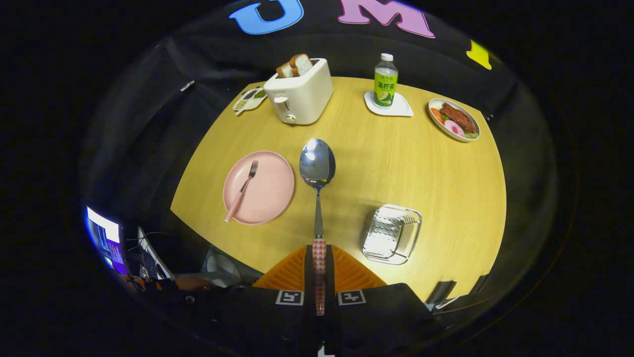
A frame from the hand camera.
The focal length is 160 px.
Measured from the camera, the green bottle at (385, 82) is 0.31m away.
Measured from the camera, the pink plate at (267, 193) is 0.39m away.
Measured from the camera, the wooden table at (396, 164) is 0.35m away.
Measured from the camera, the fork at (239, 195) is 0.38m away.
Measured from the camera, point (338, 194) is 0.36m away.
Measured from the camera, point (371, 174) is 0.36m away.
